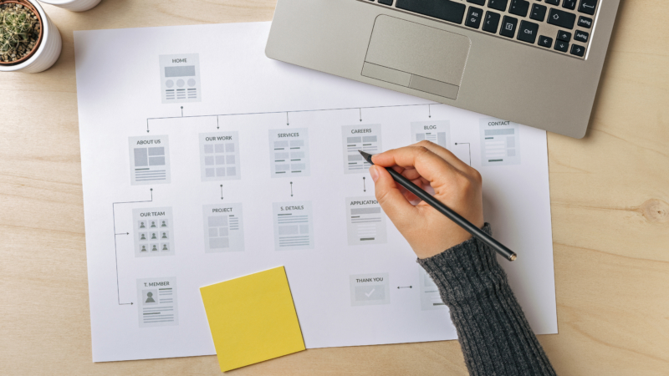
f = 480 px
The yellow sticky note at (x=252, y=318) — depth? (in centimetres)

44.2

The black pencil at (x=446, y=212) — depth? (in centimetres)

38.0

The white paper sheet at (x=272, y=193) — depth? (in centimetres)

44.8

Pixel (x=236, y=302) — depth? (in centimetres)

44.4

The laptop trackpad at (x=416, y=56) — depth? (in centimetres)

41.8

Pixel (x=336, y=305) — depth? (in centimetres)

44.3

